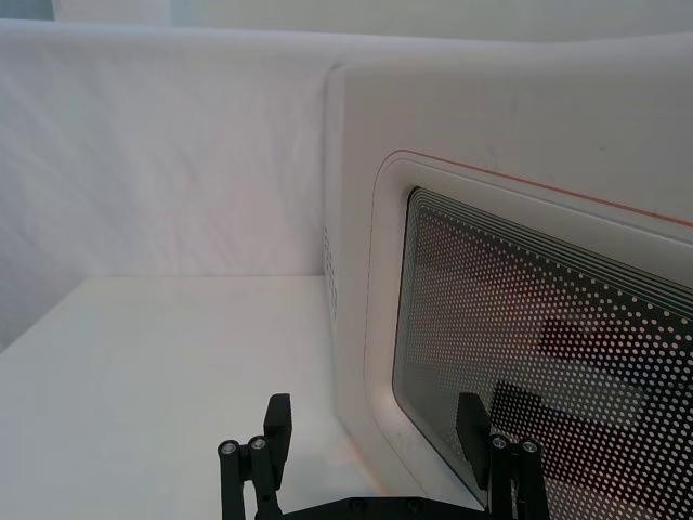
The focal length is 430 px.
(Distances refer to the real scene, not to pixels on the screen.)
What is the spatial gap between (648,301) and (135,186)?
1.769 ft

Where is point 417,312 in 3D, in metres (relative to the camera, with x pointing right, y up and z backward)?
(0.035, -0.027, -0.224)

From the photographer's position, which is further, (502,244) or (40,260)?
(40,260)

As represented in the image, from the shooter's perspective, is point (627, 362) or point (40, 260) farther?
point (40, 260)

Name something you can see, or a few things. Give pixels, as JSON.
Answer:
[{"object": "dark dotted window", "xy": [562, 359]}]

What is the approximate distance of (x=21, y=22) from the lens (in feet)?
1.47

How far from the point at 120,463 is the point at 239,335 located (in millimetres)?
170

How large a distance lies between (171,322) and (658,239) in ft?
1.48

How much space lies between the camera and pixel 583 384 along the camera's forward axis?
5.60 inches

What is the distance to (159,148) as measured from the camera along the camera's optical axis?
0.51 meters

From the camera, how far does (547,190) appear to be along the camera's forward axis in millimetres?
135

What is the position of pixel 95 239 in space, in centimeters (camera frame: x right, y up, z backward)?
(-32.4, 2.6, -54.3)

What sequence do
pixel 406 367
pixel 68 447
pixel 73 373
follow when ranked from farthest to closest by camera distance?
pixel 73 373 > pixel 68 447 > pixel 406 367

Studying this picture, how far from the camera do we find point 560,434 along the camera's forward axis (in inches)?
6.04

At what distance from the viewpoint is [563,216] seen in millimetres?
132

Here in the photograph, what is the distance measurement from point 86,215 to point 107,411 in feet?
0.97

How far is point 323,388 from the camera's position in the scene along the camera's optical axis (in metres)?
0.37

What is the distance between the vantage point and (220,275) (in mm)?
576
